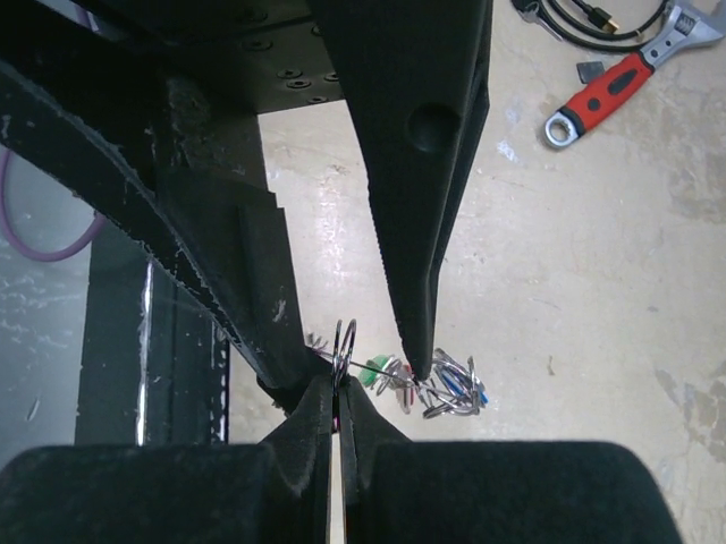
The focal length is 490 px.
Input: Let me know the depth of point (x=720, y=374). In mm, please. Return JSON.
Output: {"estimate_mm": 439}
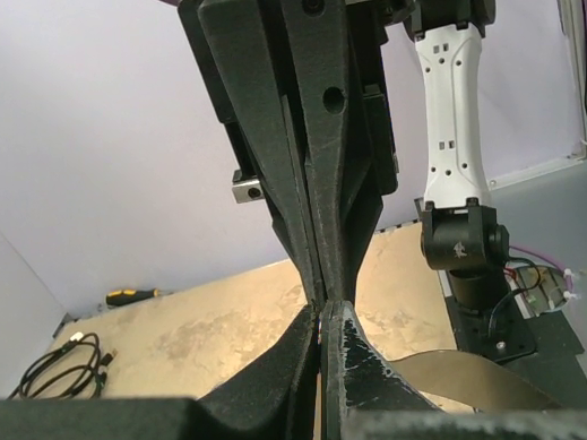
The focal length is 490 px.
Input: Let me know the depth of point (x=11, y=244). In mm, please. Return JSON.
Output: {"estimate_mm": 966}
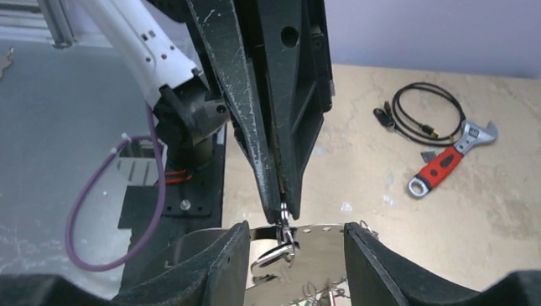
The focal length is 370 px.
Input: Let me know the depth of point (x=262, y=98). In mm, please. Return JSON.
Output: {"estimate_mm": 168}
